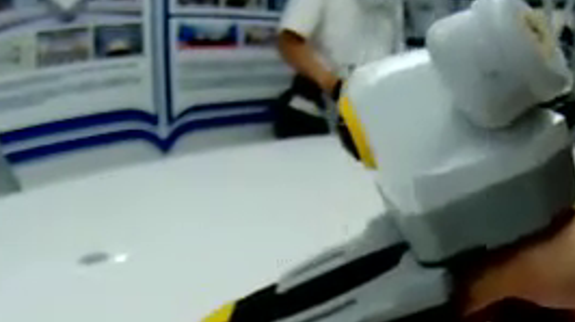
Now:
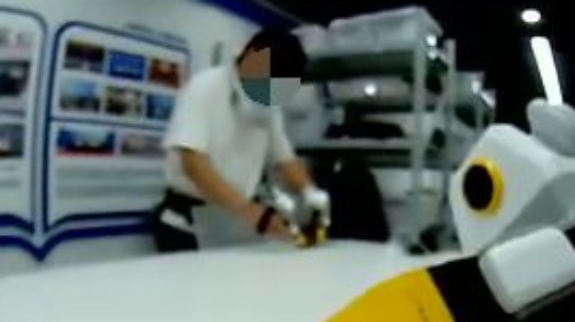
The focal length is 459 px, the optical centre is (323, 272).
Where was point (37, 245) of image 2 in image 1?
[162, 136]
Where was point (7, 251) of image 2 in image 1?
[132, 144]
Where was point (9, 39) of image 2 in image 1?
out of view
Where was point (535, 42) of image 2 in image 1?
out of view
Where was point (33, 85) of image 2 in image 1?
out of view
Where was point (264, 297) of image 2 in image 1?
hidden
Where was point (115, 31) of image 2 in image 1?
out of view
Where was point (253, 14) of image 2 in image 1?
out of view
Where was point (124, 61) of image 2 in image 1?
out of view
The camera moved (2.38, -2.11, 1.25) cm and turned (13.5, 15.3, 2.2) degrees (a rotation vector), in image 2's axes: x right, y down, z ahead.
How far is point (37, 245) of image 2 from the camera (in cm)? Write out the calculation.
Match in image 1: (162, 136)
Lens distortion: too large to triangulate
Depth ≈ 201.6 cm
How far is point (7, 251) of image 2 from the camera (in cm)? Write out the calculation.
Match in image 1: (132, 144)
Lens distortion: too large to triangulate
Depth ≈ 187.3 cm
